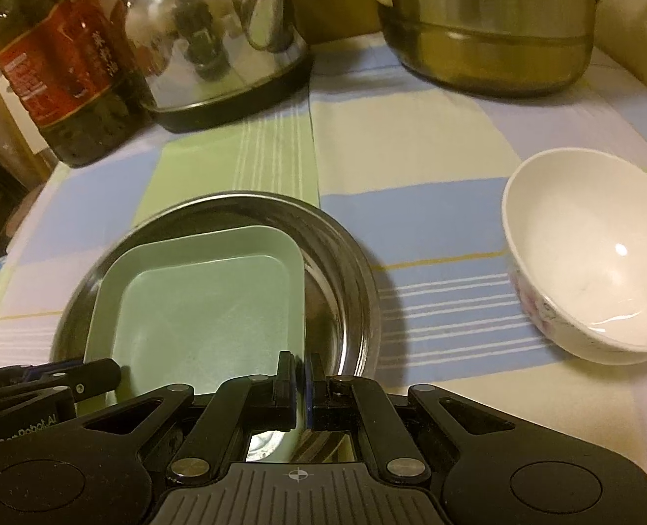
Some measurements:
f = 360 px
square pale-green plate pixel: (199, 306)
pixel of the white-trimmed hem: not in this picture
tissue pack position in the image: not in this picture
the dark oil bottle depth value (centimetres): 29.6
